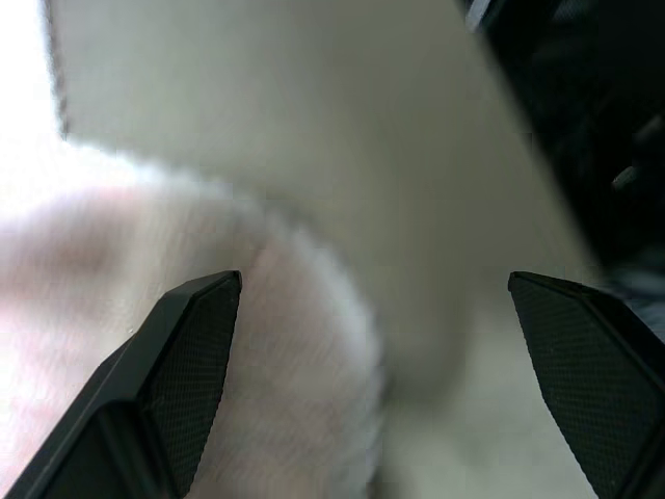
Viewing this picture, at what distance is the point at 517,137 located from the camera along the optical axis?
123mm

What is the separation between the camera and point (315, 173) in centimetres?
11.7

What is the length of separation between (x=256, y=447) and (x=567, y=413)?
66 mm

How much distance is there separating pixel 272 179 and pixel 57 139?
0.066 m

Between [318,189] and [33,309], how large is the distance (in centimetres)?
7.7

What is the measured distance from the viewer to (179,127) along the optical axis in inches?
4.84

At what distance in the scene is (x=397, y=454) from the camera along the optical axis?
0.100 m

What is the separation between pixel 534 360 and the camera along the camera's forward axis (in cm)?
9.1

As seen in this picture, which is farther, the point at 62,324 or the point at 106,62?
the point at 106,62

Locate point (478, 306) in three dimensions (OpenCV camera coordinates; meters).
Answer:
(0.039, 0.015, 0.108)

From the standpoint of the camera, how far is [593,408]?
0.232ft

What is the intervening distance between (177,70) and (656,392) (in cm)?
14.6

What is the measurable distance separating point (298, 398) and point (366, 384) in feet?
0.056

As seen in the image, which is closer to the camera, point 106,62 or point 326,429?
point 326,429

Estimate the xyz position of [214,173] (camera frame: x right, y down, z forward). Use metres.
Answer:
(-0.033, -0.022, 0.116)

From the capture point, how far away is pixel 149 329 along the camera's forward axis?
6.8 cm

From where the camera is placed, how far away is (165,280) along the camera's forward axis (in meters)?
0.101

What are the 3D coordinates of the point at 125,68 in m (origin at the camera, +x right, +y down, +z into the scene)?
(-0.068, -0.060, 0.133)

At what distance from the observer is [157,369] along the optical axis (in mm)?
61

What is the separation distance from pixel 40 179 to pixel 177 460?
0.298 ft
